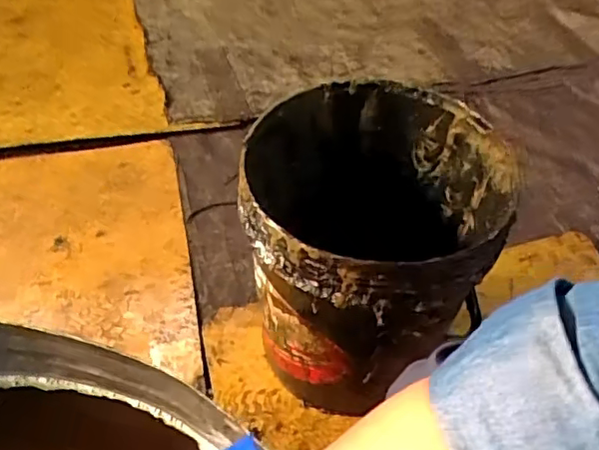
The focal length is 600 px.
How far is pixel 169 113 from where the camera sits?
1167 millimetres

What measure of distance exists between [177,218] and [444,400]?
757 mm

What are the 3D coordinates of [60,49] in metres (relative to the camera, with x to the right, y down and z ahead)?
(-0.540, -0.396, 1.341)

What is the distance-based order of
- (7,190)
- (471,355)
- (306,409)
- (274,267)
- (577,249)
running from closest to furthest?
(471,355), (274,267), (306,409), (577,249), (7,190)

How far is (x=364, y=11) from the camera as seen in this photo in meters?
1.205

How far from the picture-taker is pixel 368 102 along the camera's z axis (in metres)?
0.714

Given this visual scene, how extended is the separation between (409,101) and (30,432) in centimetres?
51.6

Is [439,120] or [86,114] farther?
[86,114]

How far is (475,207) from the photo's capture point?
728 millimetres

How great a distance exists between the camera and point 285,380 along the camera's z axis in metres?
0.814

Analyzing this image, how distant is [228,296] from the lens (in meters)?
0.902

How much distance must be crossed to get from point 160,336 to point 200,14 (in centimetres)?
76.1

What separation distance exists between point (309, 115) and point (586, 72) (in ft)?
2.495

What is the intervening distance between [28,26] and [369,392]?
3.880 feet

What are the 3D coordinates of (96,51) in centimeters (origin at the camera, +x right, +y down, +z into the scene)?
(-45.4, -38.7, 133.0)

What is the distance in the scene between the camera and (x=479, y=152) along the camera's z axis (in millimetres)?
702

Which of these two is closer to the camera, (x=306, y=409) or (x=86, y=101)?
(x=306, y=409)

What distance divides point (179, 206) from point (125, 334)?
0.241 metres

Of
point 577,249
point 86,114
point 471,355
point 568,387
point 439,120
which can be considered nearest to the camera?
point 568,387

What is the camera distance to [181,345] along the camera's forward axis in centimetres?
85.5

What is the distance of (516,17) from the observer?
121.6cm

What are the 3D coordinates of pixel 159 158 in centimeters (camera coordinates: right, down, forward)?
(-25.4, -12.0, 108.2)
